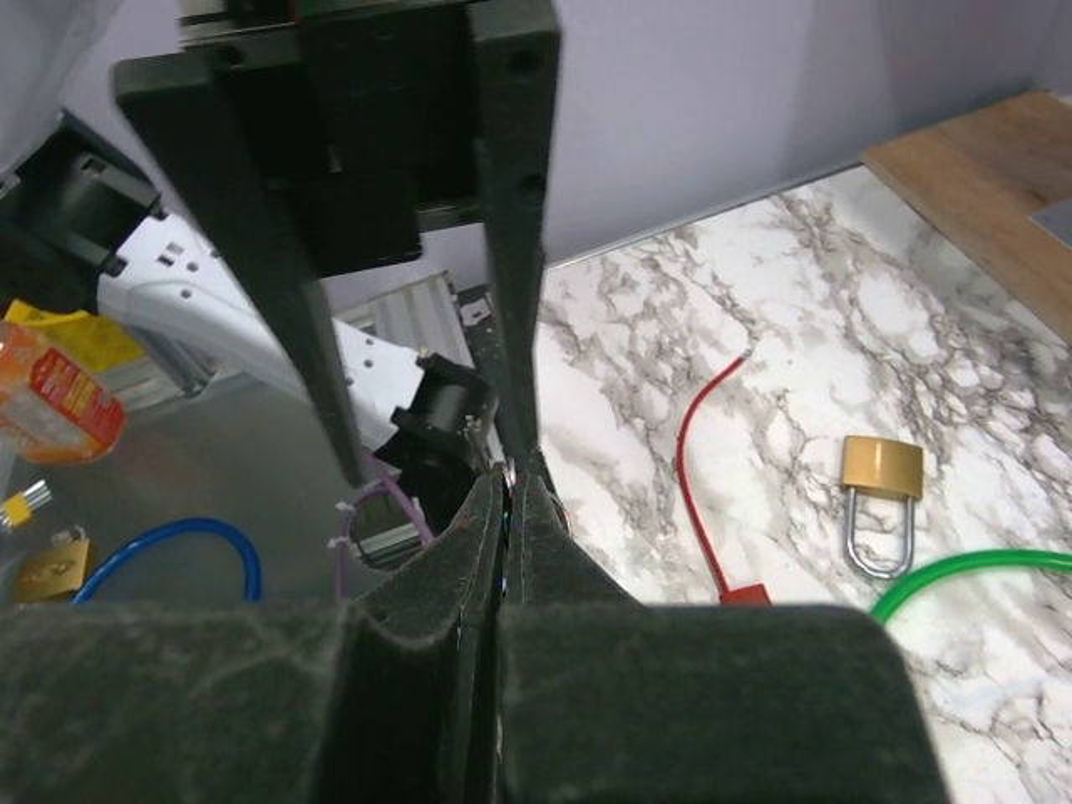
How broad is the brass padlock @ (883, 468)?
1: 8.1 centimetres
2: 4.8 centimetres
2
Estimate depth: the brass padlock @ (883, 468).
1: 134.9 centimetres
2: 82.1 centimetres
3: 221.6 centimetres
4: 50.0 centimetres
4
